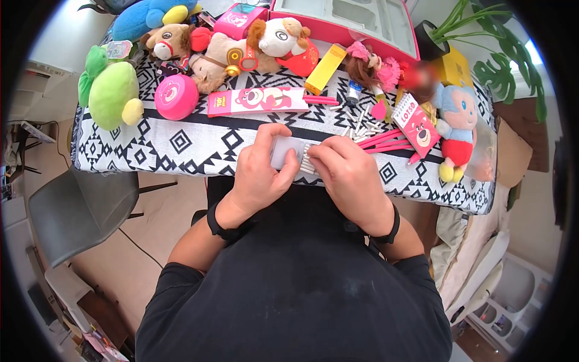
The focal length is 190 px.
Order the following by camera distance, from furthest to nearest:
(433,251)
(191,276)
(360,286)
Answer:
(433,251)
(191,276)
(360,286)

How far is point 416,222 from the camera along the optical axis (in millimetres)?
1004

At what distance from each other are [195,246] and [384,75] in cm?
49.6

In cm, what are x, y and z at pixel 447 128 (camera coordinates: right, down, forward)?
(37.6, -12.4, 29.4)

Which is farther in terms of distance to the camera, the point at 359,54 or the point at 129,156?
the point at 129,156

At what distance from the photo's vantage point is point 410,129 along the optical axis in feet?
1.00

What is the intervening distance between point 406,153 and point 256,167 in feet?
1.04

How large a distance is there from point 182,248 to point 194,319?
185mm

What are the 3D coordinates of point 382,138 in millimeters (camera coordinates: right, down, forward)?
(195, -88, 329)

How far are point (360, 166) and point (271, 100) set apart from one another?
0.593 feet

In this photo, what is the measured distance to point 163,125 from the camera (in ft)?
0.95

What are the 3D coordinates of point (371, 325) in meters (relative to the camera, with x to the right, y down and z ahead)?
(0.103, 0.169, 0.153)

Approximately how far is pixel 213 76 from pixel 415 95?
39.1 centimetres

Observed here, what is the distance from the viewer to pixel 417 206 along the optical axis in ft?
3.39

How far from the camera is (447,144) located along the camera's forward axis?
30.6cm

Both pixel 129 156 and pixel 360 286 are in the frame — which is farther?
pixel 129 156

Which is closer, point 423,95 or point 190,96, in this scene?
point 190,96

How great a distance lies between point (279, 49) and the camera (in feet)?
0.77

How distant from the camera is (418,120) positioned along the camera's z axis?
0.30 m

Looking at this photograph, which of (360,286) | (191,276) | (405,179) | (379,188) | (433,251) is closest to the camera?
(360,286)

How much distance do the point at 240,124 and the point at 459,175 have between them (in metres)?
0.53

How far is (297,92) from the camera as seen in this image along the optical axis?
0.971ft

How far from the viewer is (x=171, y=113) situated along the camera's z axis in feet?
0.82
